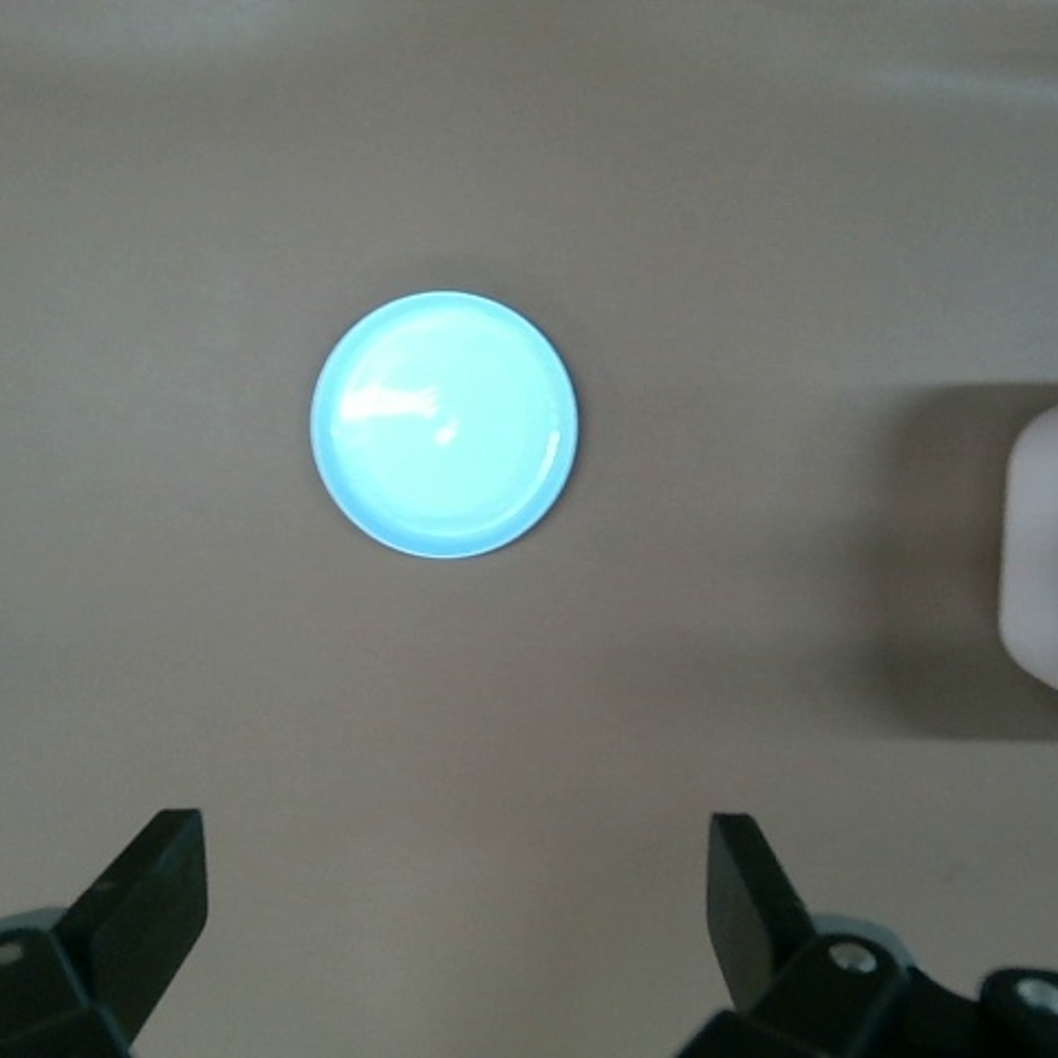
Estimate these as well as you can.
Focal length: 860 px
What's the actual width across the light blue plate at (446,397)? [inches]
7.3

